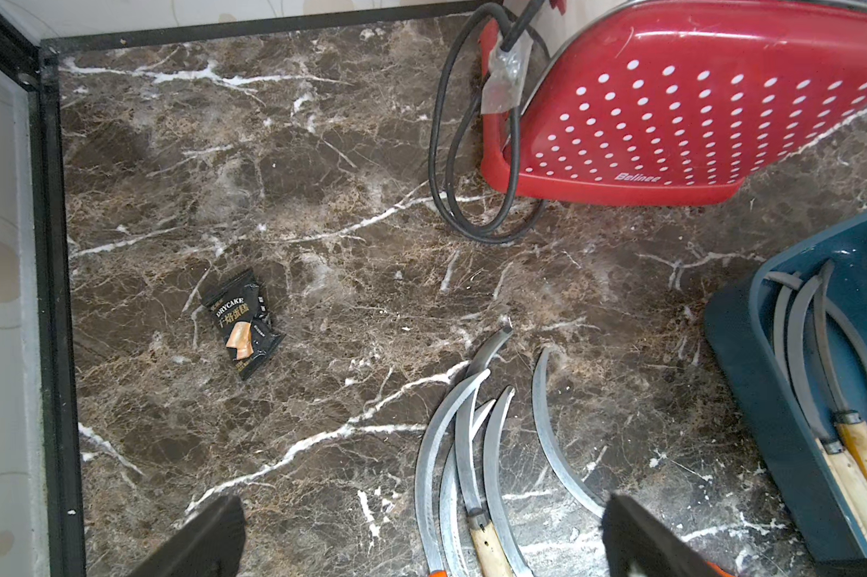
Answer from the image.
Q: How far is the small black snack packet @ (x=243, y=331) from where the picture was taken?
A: 316 millimeters.
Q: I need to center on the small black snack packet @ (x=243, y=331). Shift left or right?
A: Left.
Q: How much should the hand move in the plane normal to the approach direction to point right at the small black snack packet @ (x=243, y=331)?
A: Left 157 millimeters, then down 71 millimeters.
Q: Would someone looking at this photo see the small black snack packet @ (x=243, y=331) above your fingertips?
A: Yes.
